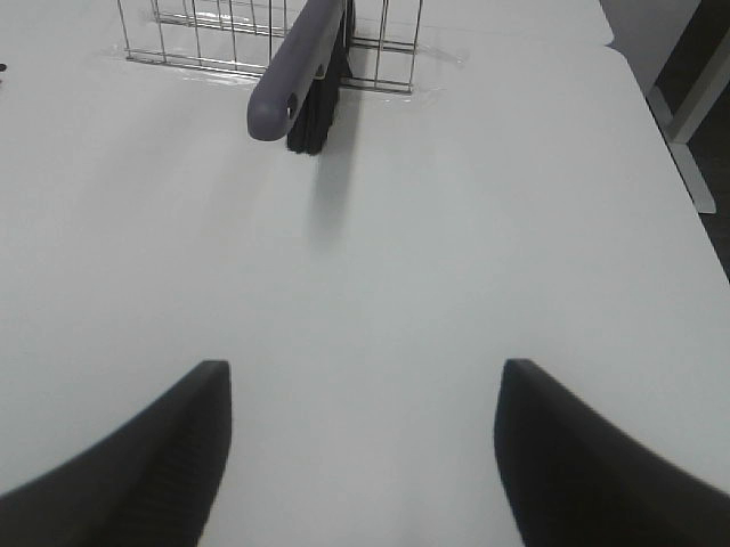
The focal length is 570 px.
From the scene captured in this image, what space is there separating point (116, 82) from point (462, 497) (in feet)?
1.622

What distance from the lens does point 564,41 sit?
0.693 metres

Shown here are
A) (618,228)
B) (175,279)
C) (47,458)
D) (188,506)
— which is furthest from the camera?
(618,228)

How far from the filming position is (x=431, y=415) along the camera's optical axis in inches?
14.65

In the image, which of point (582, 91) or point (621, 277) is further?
point (582, 91)

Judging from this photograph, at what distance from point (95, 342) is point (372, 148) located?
291 mm

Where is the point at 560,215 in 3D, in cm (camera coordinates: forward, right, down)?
(50.3, 17.1, -3.3)

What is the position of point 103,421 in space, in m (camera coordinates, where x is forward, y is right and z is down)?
(0.353, -0.161, 0.103)

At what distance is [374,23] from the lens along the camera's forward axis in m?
0.690

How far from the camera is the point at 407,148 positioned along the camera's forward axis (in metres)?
0.545

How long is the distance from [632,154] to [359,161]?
0.270 meters

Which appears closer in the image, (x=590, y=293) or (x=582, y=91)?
(x=590, y=293)

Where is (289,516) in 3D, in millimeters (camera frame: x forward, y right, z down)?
(326, -43, 149)

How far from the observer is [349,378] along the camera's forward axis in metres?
0.384

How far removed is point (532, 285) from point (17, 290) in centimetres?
38.0

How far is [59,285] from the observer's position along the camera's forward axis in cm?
41.4

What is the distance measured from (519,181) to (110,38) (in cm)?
45.7

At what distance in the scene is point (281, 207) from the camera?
1.578ft

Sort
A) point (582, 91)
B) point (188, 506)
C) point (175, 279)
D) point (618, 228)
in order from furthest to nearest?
1. point (582, 91)
2. point (618, 228)
3. point (175, 279)
4. point (188, 506)

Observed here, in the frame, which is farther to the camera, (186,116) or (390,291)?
(186,116)

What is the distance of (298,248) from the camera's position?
1.488ft

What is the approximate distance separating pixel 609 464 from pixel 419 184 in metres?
0.442

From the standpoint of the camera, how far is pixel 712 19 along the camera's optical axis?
239.4cm
